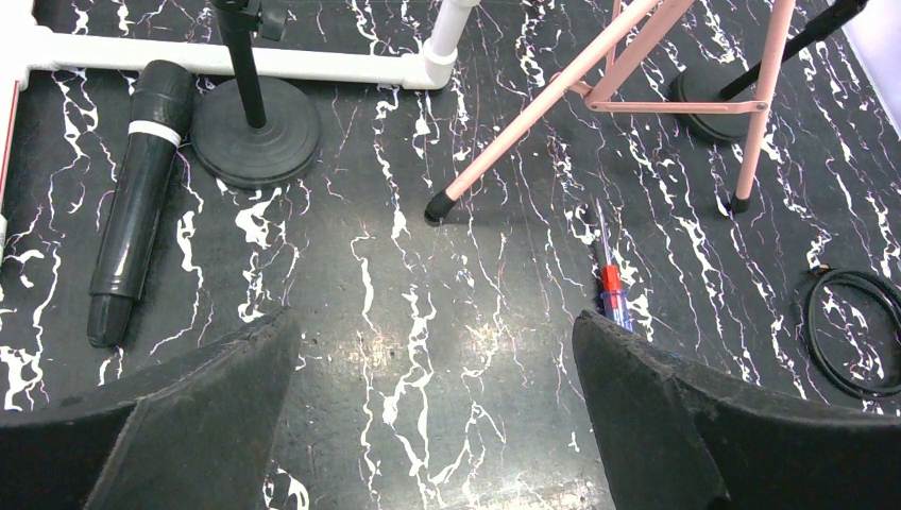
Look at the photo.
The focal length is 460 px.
From the wrist camera's view, which side of the black microphone faces away from the gripper: right or left?
Options: left | right
=> left
After exchanging the two side halves of this picture, would the left half contain the black microphone?
Options: no | yes
=> no
